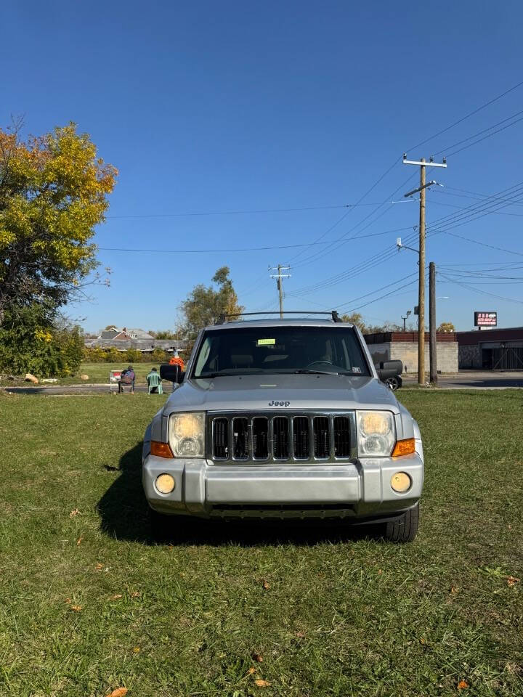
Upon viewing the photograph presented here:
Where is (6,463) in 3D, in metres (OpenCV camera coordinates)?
(-3.18, 1.44, 6.82)

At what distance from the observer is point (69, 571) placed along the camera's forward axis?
3.61 meters

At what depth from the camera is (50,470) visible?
21.2ft

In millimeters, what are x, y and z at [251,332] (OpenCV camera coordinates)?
(-94, -156, 5223)

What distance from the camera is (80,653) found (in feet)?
8.57

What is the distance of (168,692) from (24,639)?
2.86 ft

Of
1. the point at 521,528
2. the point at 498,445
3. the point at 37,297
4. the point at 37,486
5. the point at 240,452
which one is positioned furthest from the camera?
the point at 37,297

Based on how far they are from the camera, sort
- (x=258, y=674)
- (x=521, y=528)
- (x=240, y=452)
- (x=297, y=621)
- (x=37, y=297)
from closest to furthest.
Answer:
1. (x=258, y=674)
2. (x=297, y=621)
3. (x=240, y=452)
4. (x=521, y=528)
5. (x=37, y=297)

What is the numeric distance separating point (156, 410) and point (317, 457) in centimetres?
961

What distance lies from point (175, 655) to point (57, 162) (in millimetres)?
16914

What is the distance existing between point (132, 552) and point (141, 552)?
6 centimetres

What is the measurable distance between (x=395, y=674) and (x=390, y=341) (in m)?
48.2

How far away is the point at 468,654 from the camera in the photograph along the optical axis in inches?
102

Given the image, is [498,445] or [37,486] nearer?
[37,486]

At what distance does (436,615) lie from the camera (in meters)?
2.98

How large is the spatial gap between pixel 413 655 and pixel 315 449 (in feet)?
4.37

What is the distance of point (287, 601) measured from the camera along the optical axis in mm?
3170

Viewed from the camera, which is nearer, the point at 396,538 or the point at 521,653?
the point at 521,653

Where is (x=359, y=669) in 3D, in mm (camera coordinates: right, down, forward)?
(450, 1466, 2498)

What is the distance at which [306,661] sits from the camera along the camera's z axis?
2557 mm

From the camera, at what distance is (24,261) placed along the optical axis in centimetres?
1755

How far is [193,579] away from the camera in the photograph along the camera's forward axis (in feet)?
11.4

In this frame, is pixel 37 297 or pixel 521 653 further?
pixel 37 297
